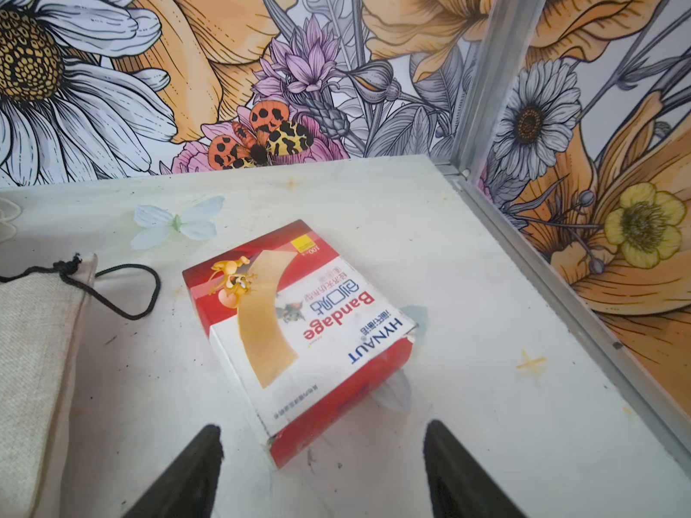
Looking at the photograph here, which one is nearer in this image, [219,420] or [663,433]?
[219,420]

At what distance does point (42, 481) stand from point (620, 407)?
1.052ft

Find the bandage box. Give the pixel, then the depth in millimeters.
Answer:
(298, 331), 174 millimeters

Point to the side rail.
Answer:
[541,278]

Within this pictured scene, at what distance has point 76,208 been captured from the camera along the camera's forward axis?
1.083 feet

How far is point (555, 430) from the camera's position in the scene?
0.614 ft

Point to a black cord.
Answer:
(128,292)

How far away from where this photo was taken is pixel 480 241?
0.32 metres

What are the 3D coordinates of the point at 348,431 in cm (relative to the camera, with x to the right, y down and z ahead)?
(0.1, 9.8, 17.4)

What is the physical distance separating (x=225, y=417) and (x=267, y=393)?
2.13 inches

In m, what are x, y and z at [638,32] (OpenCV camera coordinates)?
(0.239, -0.174, 0.271)

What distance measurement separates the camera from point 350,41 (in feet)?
1.22

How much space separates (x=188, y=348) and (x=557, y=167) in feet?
1.36

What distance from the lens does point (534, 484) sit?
165 millimetres

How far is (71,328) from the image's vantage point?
0.508 feet

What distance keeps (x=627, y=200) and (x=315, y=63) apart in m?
0.35

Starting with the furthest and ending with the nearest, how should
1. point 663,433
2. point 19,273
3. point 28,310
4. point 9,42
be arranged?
point 9,42 → point 19,273 → point 663,433 → point 28,310

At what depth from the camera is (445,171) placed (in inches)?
17.75

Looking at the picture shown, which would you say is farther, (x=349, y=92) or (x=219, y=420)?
(x=349, y=92)

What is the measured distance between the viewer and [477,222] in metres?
0.34
